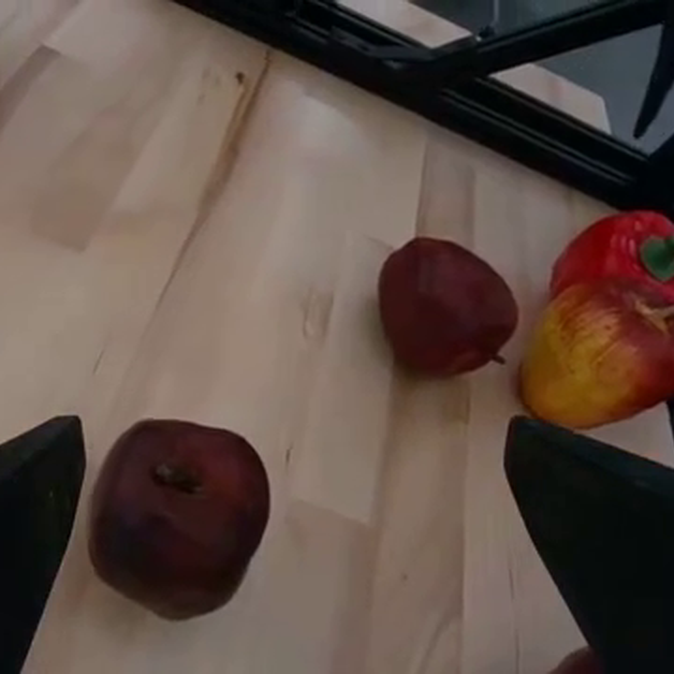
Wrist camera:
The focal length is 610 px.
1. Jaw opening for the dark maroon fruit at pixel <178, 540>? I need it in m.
0.057 m
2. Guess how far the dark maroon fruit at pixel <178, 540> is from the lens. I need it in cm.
18.7 cm
